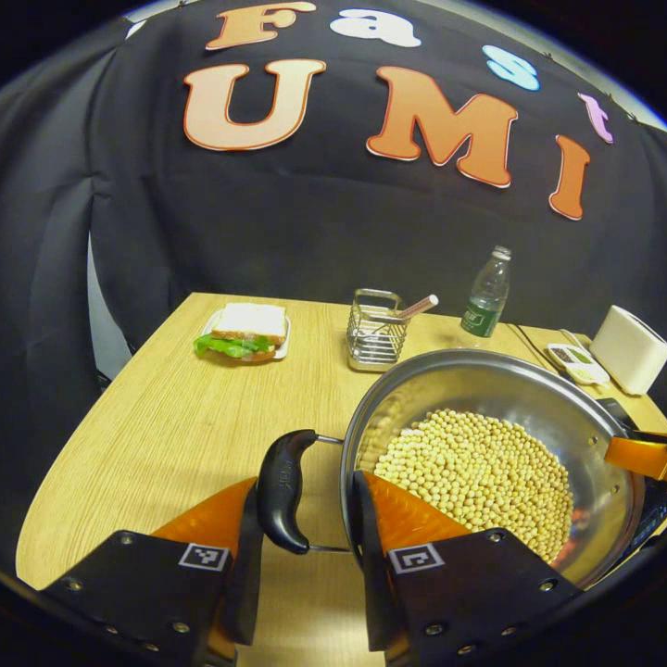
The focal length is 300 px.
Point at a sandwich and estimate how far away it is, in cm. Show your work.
Position in the image: (248, 332)
Endpoints: (212, 329), (285, 335)
Size in pixels = √((285 - 212)² + (335 - 329)²) = 73 px
Actual size ≈ 10.1 cm
Distance = focal length · actual size / size in pixels = 300 · 10.1 / 73 = 41.5 cm
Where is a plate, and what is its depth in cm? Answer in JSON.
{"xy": [282, 350], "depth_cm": 43.1}
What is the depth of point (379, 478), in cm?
13.4
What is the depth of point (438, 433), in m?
0.24
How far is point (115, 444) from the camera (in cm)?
24.2
